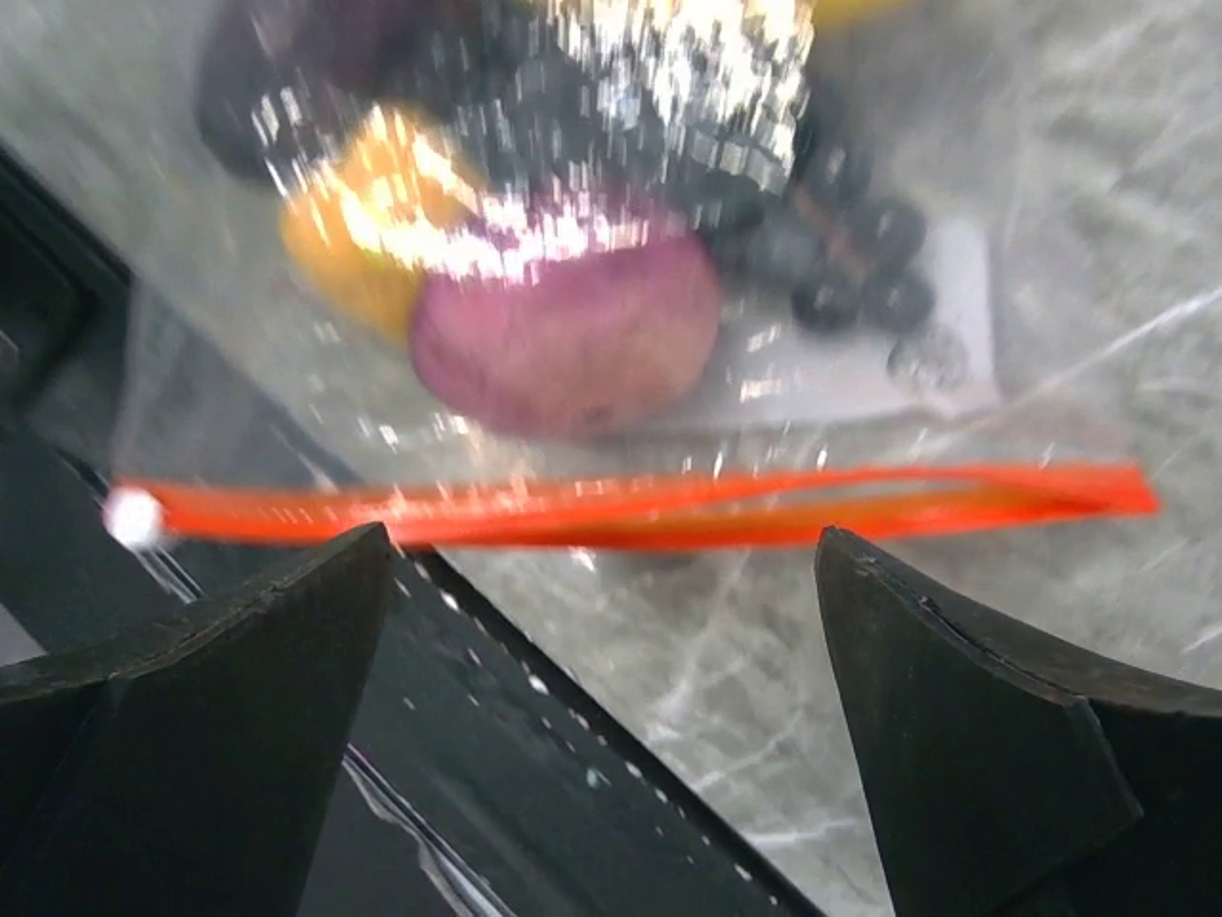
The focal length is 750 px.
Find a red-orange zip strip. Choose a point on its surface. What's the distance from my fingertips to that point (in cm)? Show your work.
Where the fingertips would meet: at (598, 548), depth ≈ 14.9 cm
Red-orange zip strip: at (707, 516), depth ≈ 21.3 cm
Forward = object depth - fingertip depth = 21.3 - 14.9 = 6.4 cm
Right of the fingertips ≈ 2.8 cm
Down from the fingertips ≈ -0.1 cm
Total distance = √(forward² + right² + down²) = √(6.4² + 2.8² + (-0.1)²) = 7.0 cm
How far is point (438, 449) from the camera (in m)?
0.244
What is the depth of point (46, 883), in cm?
6.7
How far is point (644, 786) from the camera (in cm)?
22.2
